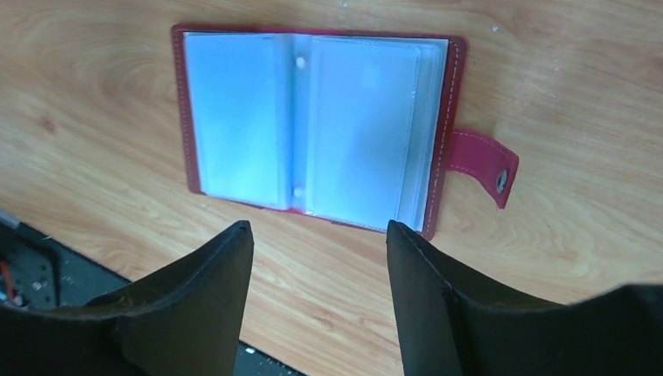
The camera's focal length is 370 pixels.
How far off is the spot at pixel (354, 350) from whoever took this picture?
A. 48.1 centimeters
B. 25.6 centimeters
B.
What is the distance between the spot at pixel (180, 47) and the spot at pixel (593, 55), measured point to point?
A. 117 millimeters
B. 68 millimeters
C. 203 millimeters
C.
